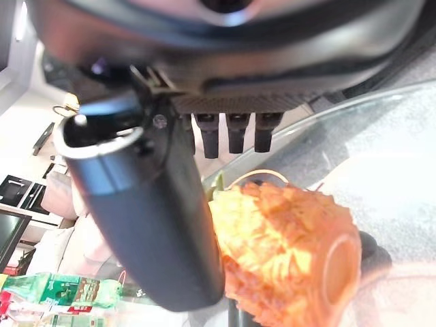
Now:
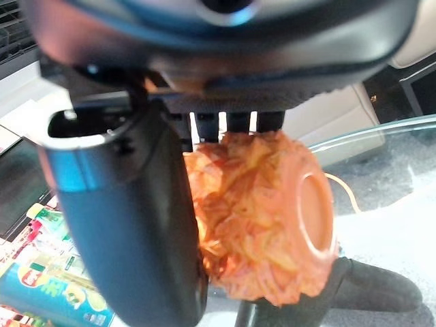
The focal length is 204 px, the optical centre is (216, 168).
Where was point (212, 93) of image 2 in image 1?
on the gripper
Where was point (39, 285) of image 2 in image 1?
out of view
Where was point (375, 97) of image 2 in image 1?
hidden
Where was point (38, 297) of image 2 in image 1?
out of view
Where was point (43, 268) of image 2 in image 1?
out of view
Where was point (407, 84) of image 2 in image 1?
hidden
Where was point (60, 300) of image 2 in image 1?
out of view
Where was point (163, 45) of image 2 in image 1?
on the gripper
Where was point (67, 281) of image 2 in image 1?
out of view
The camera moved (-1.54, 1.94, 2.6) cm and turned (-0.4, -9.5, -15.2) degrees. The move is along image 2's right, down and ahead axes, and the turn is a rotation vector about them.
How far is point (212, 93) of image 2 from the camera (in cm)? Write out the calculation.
Same point in image 1: it moves with the camera, so can't triangulate
Depth ≈ 6.4 cm
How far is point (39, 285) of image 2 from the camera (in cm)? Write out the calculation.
Same point in image 1: out of view, so can't triangulate
Depth ≈ 32.0 cm
